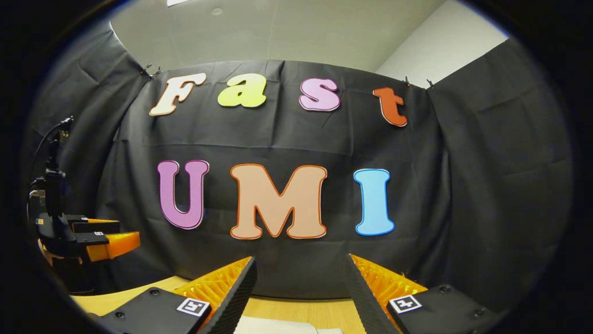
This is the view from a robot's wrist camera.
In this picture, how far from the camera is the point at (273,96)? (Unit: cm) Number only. 77.7
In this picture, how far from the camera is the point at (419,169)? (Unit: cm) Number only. 69.3
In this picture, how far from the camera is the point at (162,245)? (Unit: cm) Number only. 58.8
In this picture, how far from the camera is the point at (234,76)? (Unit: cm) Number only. 80.8
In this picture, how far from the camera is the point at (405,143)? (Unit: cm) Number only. 76.0
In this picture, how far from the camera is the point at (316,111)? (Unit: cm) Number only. 78.2
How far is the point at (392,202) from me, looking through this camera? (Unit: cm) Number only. 66.1
